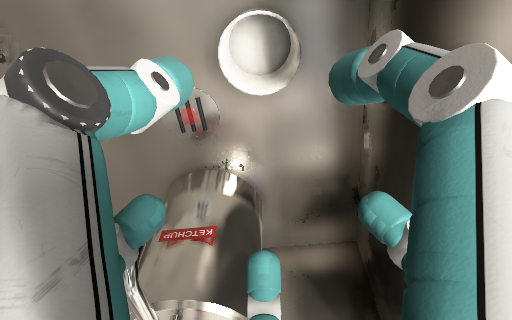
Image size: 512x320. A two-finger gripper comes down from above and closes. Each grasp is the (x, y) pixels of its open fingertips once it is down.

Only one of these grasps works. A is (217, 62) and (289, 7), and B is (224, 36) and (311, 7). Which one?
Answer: A

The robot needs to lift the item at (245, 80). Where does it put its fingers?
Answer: [[218, 44], [302, 43]]

